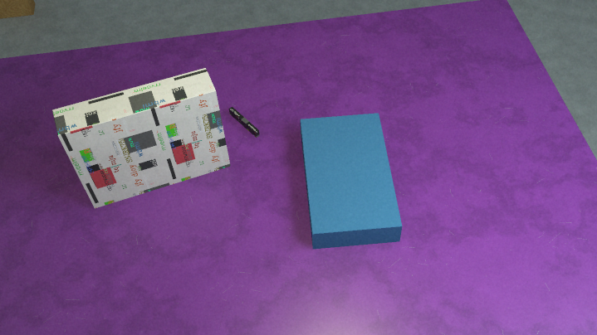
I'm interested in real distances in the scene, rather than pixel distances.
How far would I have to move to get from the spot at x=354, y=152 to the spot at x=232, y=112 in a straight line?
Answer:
25.8 centimetres
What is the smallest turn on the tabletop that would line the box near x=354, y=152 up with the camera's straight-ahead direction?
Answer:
2 degrees
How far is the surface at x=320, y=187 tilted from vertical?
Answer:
90 degrees
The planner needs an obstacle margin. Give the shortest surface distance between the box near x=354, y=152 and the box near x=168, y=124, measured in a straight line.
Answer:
13.0 centimetres
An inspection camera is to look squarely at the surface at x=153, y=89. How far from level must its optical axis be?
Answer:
90 degrees
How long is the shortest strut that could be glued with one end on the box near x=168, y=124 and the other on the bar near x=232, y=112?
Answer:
5.7 centimetres
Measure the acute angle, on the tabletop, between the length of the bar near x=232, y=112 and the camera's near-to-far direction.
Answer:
38 degrees
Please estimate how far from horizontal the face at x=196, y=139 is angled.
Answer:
90 degrees
